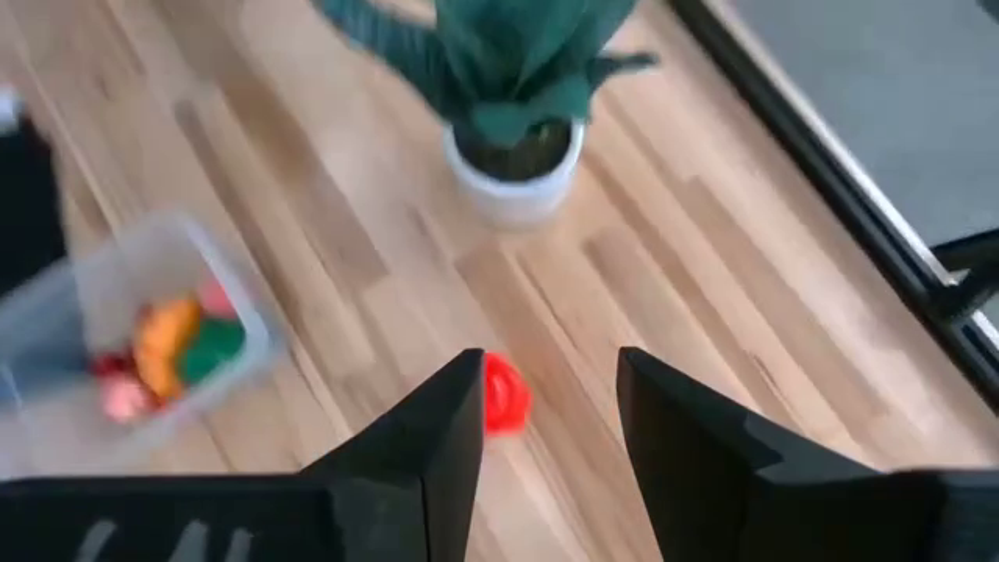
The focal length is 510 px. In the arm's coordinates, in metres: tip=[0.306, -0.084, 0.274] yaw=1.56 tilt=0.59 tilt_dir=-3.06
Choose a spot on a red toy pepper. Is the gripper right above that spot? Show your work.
Red toy pepper: at (508, 392)
Going straight down, the gripper lands at: (546, 390)
Offset right in the image ≈ -0.026 m
Offset up in the image ≈ -0.001 m
Image right, in the arm's axes = (cos(yaw), sin(yaw)) = (cos(1.56), sin(1.56)) = (0.011, 1.000)
Image up, in the arm's axes = (-sin(yaw), cos(yaw)) = (-1.000, 0.011)
Move = offset right × image right + offset up × image up = -0.026 × (0.011, 1.000) + (-0.001) × (-1.000, 0.011) = (0.001, -0.026) m
Goal = tip + move = (0.306, -0.084) + (0.001, -0.026) = (0.307, -0.110) m
Distance to move = √(0.001² + (-0.026)²) = 0.026 m
Lined up (within 0.02 m)? 0.026 ≥ 0.02, so no
